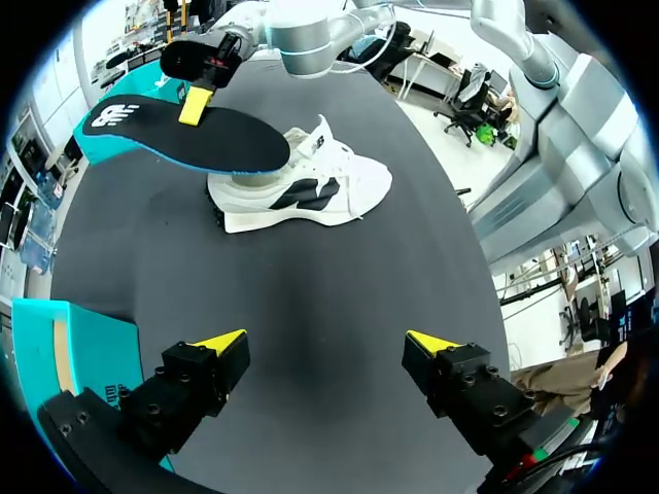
which nearer the point at (475,315) vs the point at (173,219) = point at (173,219)
the point at (357,76)-the point at (299,246) closer to camera = point at (299,246)
the point at (388,360) depth value (centimeters) = 27.1
depth of the point at (198,208) (centimeters) = 30.1
depth at the point at (236,259) (centimeters) = 28.4
real distance the point at (388,360) to the point at (236,259) (centimeters) = 25.6
dist the point at (299,246) to the point at (198,208) (centimeters) = 17.9
point-to-point distance the point at (357,76)–the point at (173,219) (centimeters) = 84.3
